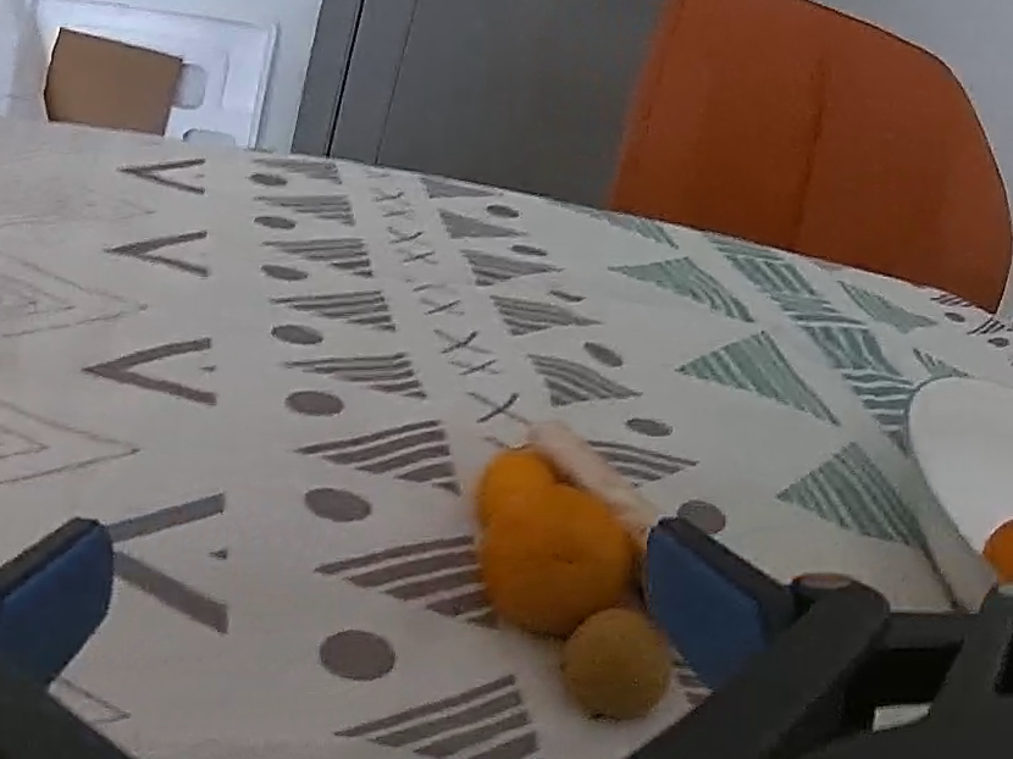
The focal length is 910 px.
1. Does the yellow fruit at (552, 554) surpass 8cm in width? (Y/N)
N
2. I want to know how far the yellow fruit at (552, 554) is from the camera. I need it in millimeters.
216
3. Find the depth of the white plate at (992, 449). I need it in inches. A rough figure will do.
13
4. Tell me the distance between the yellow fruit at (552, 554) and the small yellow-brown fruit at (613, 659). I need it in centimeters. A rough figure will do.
3
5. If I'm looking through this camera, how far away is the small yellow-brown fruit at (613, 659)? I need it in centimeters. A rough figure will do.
20
